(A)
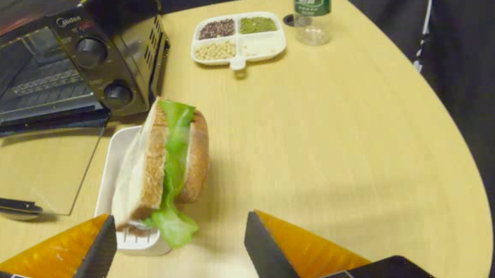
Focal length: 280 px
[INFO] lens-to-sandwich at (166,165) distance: 6.9 in
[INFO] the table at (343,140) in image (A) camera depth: 12.0 in
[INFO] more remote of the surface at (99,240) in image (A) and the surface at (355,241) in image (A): The surface at (355,241) in image (A)
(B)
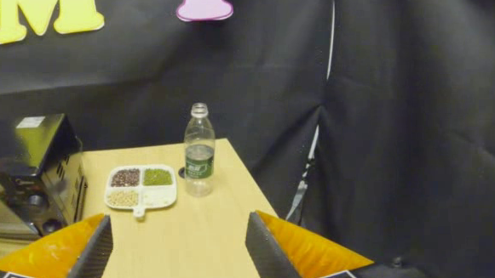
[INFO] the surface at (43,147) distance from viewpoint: 13.7 in
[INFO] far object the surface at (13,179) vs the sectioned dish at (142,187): The sectioned dish at (142,187)
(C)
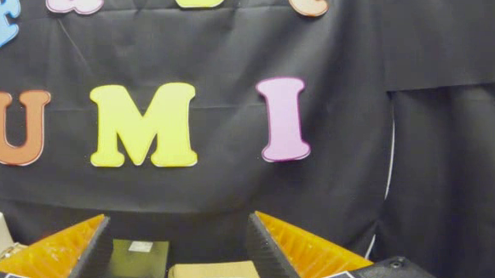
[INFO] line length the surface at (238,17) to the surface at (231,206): 28.4 in
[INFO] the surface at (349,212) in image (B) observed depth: 35.5 in
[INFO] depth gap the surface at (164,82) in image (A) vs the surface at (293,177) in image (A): 5.0 in
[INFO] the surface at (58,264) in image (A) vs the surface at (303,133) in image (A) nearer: The surface at (58,264) in image (A)
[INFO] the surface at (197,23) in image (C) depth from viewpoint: 32.8 in
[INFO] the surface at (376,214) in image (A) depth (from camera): 9.6 in
